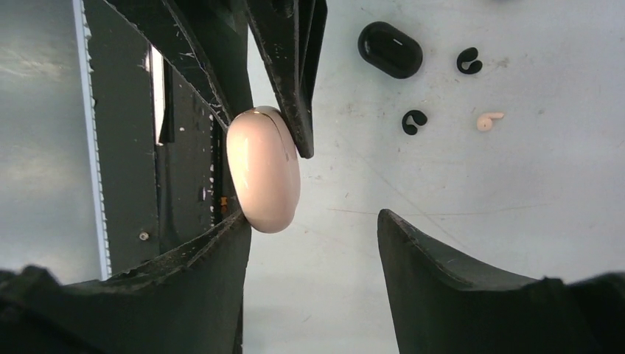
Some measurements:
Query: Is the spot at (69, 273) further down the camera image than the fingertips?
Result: Yes
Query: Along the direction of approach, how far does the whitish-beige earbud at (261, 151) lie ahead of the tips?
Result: 0.7 centimetres
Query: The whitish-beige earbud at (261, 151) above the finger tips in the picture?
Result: Yes
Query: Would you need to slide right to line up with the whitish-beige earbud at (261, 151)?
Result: No
